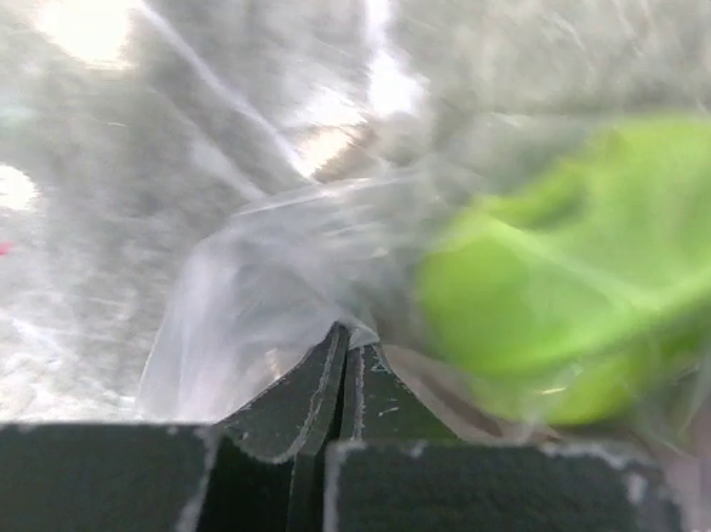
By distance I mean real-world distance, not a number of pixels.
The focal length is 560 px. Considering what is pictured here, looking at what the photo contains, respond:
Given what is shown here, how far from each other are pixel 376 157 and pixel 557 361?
0.249 ft

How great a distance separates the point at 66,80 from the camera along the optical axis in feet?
0.361

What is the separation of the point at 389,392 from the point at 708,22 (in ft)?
0.420

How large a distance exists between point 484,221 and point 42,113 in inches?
4.00

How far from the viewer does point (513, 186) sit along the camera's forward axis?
14.0 cm

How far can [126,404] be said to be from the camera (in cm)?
14.6

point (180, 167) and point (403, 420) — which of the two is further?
point (180, 167)

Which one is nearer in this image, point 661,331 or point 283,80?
point 283,80

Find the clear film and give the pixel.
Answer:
(249, 307)

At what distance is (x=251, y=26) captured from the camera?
0.374ft

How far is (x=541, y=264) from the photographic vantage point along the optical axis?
0.145 meters

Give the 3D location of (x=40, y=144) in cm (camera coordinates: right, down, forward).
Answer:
(-6.3, -2.4, 11.4)

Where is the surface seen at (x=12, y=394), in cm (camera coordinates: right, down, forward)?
(-8.3, 3.1, 13.7)

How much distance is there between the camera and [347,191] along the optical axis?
13.6cm

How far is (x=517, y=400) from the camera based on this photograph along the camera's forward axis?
0.162m

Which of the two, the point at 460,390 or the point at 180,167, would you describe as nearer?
the point at 180,167

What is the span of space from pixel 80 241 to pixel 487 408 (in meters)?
0.117

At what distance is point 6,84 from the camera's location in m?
0.108
